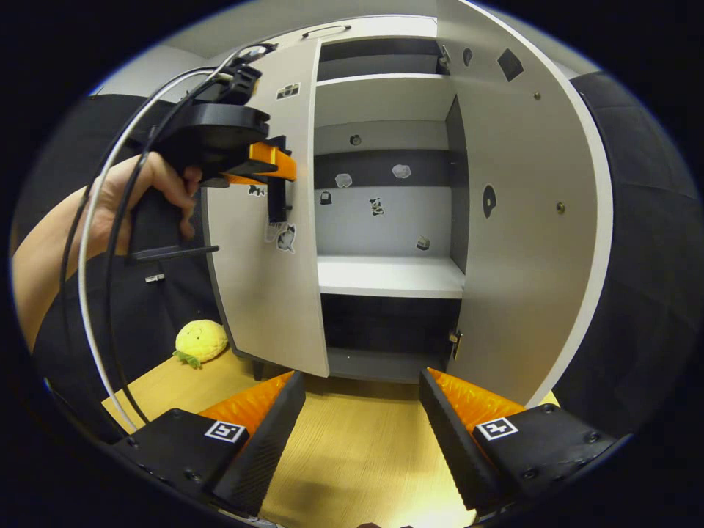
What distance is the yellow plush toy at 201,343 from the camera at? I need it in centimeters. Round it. Close to 51 cm.
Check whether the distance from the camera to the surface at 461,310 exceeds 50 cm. Nope
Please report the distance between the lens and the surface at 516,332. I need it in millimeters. Roughly 146 mm.
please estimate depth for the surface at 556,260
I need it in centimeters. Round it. The depth is 10 cm.
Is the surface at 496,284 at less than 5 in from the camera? Nope
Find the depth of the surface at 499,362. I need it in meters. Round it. Depth: 0.17 m.
